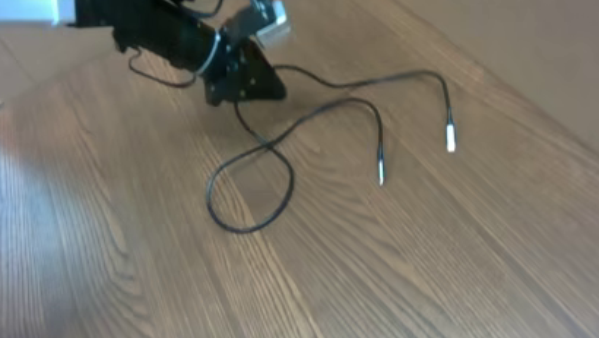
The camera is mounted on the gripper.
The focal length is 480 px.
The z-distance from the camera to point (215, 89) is 55.5 centimetres.
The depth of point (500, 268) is 48.0 centimetres.
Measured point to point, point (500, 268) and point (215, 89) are 36.9 centimetres apart.
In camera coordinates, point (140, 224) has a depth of 63.2 centimetres.
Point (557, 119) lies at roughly 57.2 centimetres from the camera.
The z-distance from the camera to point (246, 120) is 70.7 centimetres.
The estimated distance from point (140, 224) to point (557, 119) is 54.5 centimetres.
